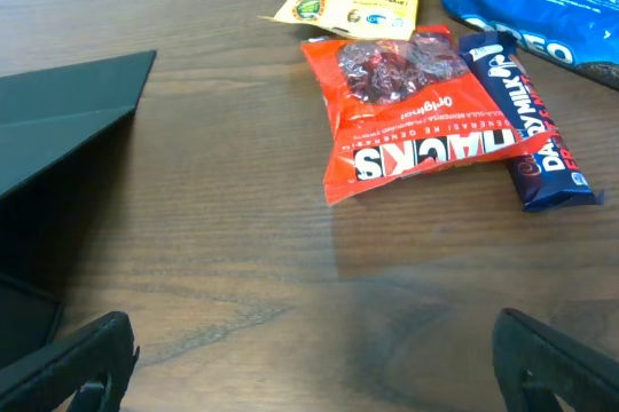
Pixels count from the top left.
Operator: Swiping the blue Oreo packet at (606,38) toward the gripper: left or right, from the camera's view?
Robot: Left
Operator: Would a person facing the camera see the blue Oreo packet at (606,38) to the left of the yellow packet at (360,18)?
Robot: Yes
